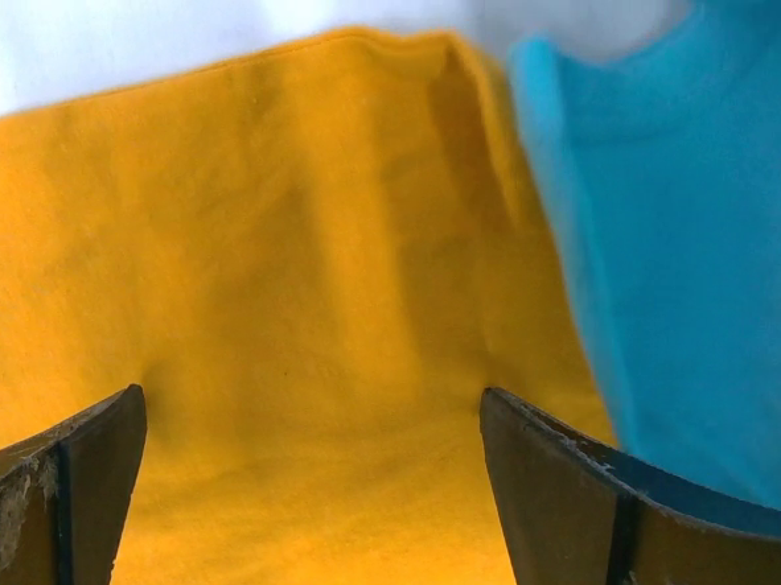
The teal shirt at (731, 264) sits 11.1 cm from the gripper's fingertips.
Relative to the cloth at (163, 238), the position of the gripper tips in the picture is lower.
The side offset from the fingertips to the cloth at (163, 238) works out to 3.8 cm to the left.
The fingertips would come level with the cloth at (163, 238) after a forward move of 2.9 cm.
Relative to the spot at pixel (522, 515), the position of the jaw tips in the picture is higher.
